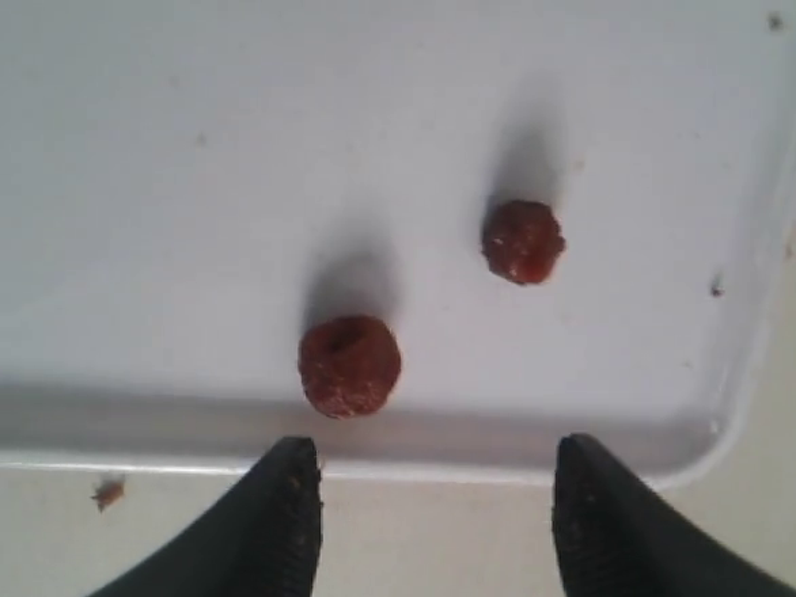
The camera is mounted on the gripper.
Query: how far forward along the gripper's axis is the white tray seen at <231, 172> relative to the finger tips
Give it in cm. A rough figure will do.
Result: 8 centimeters in the pointing direction.
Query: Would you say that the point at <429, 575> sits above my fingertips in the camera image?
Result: No.
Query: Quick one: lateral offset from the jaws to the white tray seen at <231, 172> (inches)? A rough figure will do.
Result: About 2 inches left.
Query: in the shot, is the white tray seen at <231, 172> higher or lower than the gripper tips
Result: In the shot, the white tray seen at <231, 172> appears higher than the gripper tips.
